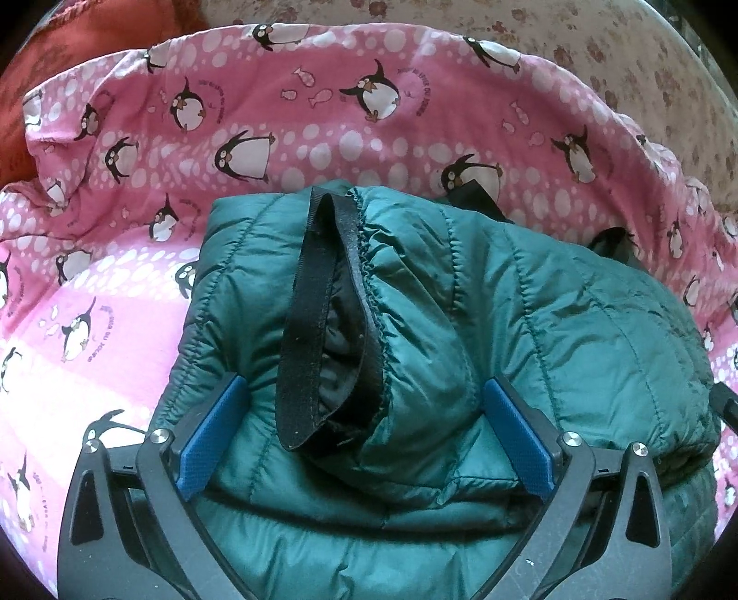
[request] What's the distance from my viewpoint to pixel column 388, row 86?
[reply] 18.3 cm
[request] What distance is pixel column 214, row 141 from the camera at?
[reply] 19.7 cm
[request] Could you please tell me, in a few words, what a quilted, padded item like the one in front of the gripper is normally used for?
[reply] Keeping someone warm
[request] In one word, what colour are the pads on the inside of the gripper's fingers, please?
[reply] Blue
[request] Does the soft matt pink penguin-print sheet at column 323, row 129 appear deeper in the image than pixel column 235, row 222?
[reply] yes
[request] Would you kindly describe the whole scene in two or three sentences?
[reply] A folded, quilted green item with black trim lies on pink fabric printed with penguins, fish and pale spots. Two grey gripper fingers with blue pads reach in from the bottom of the view. Behind the pink fabric are a pale floral-patterned surface and some orange-red cloth.
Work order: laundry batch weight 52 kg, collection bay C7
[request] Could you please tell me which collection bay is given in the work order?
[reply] Bay C7
